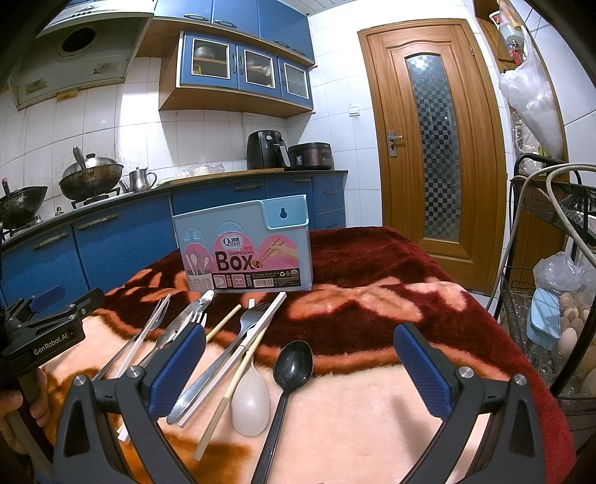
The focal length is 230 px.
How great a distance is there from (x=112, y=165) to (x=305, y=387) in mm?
985

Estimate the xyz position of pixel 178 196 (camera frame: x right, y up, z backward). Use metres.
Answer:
(-0.440, 0.228, -0.733)

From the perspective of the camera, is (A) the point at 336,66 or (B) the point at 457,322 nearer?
(B) the point at 457,322

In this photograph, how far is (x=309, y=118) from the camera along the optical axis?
1578 mm

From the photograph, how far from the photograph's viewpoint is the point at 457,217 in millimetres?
1171

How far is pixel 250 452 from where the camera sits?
0.09m

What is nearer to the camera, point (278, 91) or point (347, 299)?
point (347, 299)

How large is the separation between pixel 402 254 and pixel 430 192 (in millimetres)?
1195

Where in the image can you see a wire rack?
(513, 305)

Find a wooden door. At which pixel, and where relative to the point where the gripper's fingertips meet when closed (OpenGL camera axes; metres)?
(428, 148), offset (0.812, 0.726, -1.018)

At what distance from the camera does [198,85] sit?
0.82 m

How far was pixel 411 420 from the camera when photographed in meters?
0.10

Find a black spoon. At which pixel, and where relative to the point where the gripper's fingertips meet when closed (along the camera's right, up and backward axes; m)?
(292,366), offset (-0.005, -0.037, -0.014)

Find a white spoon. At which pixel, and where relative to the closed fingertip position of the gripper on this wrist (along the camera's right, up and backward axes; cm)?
(250, 400), offset (-3.3, -5.8, 0.1)

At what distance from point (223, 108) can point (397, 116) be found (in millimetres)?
1153

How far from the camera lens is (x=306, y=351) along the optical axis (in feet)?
0.51

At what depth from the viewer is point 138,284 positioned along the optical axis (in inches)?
14.74

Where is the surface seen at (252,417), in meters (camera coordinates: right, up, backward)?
(-0.029, -0.100, -0.116)

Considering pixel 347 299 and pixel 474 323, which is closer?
pixel 474 323

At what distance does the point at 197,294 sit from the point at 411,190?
143.3cm

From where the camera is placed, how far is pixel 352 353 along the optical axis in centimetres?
16.7
